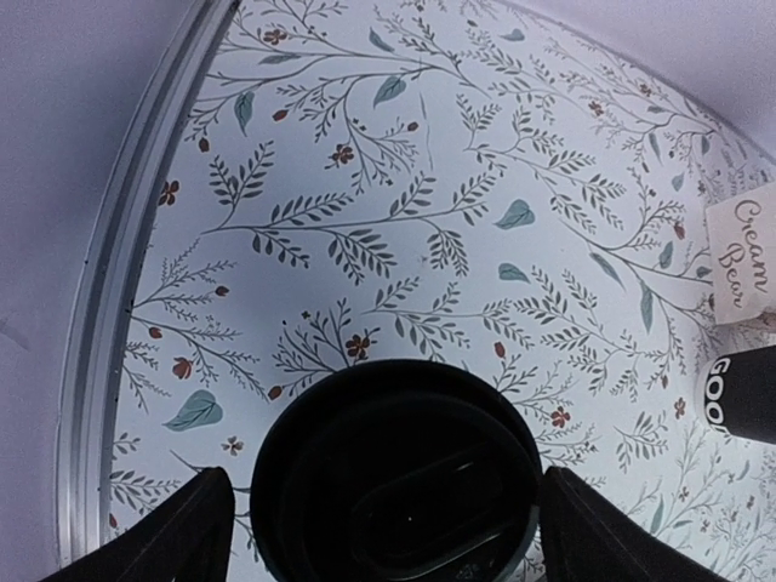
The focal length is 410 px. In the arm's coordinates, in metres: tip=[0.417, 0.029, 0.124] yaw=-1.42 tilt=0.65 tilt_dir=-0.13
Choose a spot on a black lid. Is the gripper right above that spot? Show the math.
Black lid: at (400, 469)
Going straight down, the gripper lands at: (385, 494)
Offset right in the picture ≈ 0.004 m
Offset up in the picture ≈ 0.006 m
Picture right, in the arm's axes = (cos(yaw), sin(yaw)) = (cos(-1.42), sin(-1.42)) = (0.150, -0.989)
Picture up, in the arm's axes = (-sin(yaw), cos(yaw)) = (0.989, 0.150)
Move = offset right * picture right + offset up * picture up = 0.004 * (0.150, -0.989) + 0.006 * (0.989, 0.150) = (0.007, -0.003) m
Target = tip + move = (0.417, 0.029) + (0.007, -0.003) = (0.424, 0.026) m
Distance to move = sqrt(0.007^2 + (-0.003)^2) = 0.008 m
Lined up (within 0.02 m)? 0.008 < 0.02, so yes
